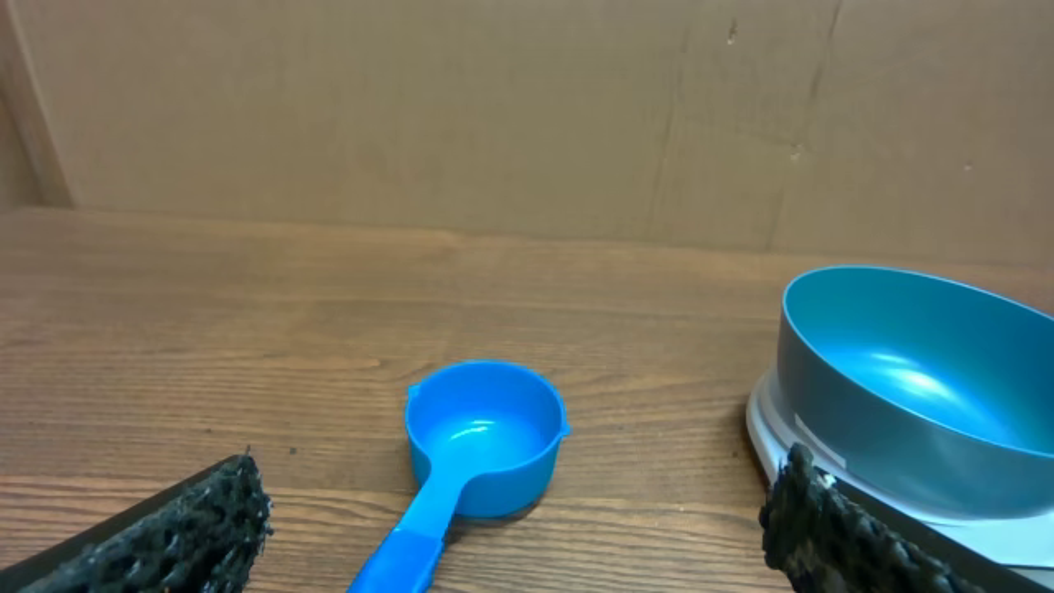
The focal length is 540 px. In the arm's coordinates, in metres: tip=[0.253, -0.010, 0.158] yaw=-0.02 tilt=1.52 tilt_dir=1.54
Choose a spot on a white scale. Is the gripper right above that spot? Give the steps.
White scale: pixel (1012, 541)
Where the gripper would land: below the image
Gap right in the image ~ 0.259 m
Gap up in the image ~ 0.109 m
Image right, in the arm's axes = (cos(yaw), sin(yaw)) = (cos(-0.02), sin(-0.02)) = (1.000, -0.020)
Image up, in the arm's axes = (-sin(yaw), cos(yaw)) = (0.020, 1.000)
Move = gap right * image right + gap up * image up = 0.259 * (1.000, -0.020) + 0.109 * (0.020, 1.000) = (0.261, 0.104) m
New position = tip + move = (0.253, -0.010) + (0.261, 0.104) = (0.514, 0.094) m
Distance to move = sqrt(0.261**2 + 0.104**2) = 0.281 m
Lined up (within 0.02 m)? 0.281 >= 0.02, so no
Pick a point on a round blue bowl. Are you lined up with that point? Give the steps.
Round blue bowl: pixel (916, 371)
Where the gripper would land: below the image
Gap right in the image ~ 0.266 m
Gap up in the image ~ 0.214 m
Image right, in the arm's axes = (cos(yaw), sin(yaw)) = (cos(-0.02), sin(-0.02)) = (1.000, -0.020)
Image up, in the arm's axes = (-sin(yaw), cos(yaw)) = (0.020, 1.000)
Move = gap right * image right + gap up * image up = 0.266 * (1.000, -0.020) + 0.214 * (0.020, 1.000) = (0.270, 0.209) m
New position = tip + move = (0.253, -0.010) + (0.270, 0.209) = (0.523, 0.199) m
Distance to move = sqrt(0.270**2 + 0.209**2) = 0.341 m
Lined up (within 0.02 m)? 0.341 >= 0.02, so no
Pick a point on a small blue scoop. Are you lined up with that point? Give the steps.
Small blue scoop: pixel (488, 427)
Where the gripper would land: below the image
Gap right in the image ~ -0.012 m
Gap up in the image ~ 0.185 m
Image right, in the arm's axes = (cos(yaw), sin(yaw)) = (cos(-0.02), sin(-0.02)) = (1.000, -0.020)
Image up, in the arm's axes = (-sin(yaw), cos(yaw)) = (0.020, 1.000)
Move = gap right * image right + gap up * image up = -0.012 * (1.000, -0.020) + 0.185 * (0.020, 1.000) = (-0.008, 0.185) m
New position = tip + move = (0.253, -0.010) + (-0.008, 0.185) = (0.245, 0.175) m
Distance to move = sqrt((-0.008)**2 + 0.185**2) = 0.185 m
Lined up (within 0.02 m)? 0.185 >= 0.02, so no
